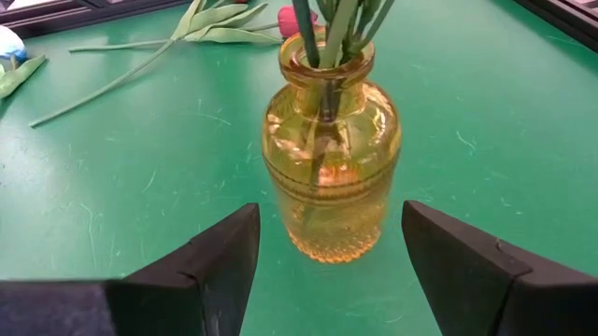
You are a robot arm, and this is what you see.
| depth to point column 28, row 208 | 0.246 m |
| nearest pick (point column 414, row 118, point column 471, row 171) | point column 471, row 171 |
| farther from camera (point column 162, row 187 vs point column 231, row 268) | point column 162, row 187 |
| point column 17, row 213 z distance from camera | 0.245 m |
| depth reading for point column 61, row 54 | 0.403 m |
